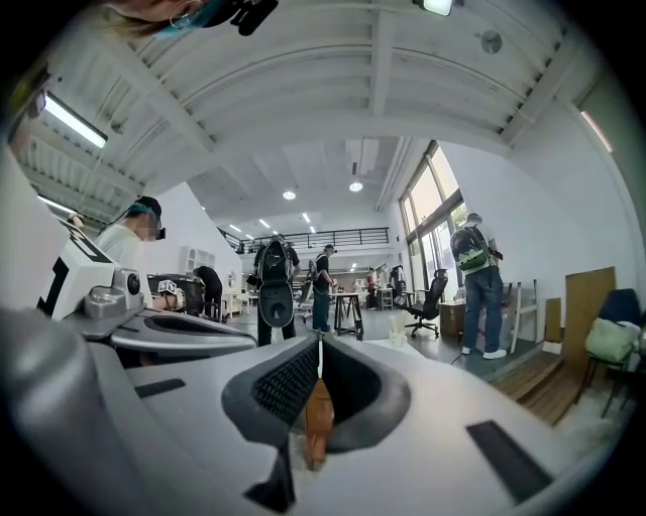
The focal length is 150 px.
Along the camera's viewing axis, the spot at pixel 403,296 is 513 centimetres out.
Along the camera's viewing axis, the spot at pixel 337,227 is 726 centimetres out.
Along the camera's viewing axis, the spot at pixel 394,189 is 533 centimetres out.
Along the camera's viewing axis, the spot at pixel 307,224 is 768 centimetres out.
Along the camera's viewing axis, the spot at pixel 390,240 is 666 centimetres out.
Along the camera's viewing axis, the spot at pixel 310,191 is 681 centimetres out.
